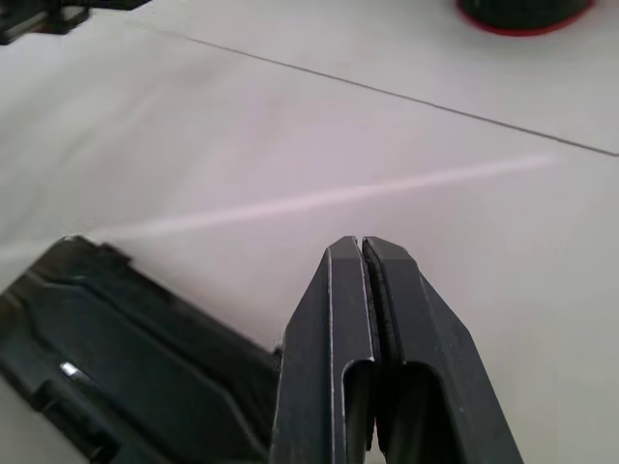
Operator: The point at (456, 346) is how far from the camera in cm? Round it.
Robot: 6 cm.
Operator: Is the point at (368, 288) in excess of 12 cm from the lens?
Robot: No.
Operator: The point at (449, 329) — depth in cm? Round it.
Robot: 6 cm.
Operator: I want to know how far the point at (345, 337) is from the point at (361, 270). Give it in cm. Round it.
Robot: 2 cm.
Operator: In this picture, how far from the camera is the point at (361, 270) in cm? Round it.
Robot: 8 cm.
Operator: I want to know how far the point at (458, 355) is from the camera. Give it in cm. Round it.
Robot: 6 cm.
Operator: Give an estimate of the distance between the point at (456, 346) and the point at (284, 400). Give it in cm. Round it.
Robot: 3 cm.
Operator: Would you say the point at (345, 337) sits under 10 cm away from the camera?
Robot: Yes.
